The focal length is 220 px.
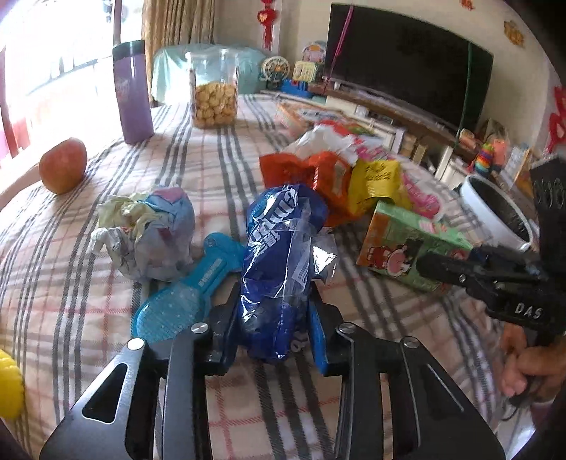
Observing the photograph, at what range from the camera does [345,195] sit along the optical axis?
16.8cm

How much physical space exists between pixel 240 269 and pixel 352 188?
0.369ft

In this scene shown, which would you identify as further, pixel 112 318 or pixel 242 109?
pixel 242 109

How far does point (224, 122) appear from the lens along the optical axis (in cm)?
36.0

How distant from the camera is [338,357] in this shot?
67 millimetres

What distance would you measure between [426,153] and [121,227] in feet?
5.677

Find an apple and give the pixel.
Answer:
(63, 165)

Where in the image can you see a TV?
(407, 64)

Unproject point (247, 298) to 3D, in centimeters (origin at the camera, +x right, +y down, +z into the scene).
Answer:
(-1.1, 3.0, 9.5)

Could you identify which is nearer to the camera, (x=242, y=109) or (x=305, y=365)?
(x=305, y=365)

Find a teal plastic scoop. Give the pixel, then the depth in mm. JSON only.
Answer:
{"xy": [188, 294], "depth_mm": 119}

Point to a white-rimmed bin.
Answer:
[495, 216]

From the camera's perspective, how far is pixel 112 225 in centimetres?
10.8

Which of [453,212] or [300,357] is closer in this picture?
[300,357]

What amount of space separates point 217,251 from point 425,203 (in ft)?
0.647

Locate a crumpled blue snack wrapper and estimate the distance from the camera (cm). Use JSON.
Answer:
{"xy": [279, 262], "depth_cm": 10.4}

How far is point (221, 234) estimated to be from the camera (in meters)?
0.160

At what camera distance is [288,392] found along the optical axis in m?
0.100

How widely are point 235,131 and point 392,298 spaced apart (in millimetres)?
337

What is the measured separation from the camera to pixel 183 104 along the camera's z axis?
1.635 feet

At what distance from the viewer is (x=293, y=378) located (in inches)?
4.17

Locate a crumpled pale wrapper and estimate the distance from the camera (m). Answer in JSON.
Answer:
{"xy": [149, 234], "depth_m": 0.111}

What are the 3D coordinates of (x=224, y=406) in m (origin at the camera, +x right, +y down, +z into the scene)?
(-0.027, 0.097, 0.090)
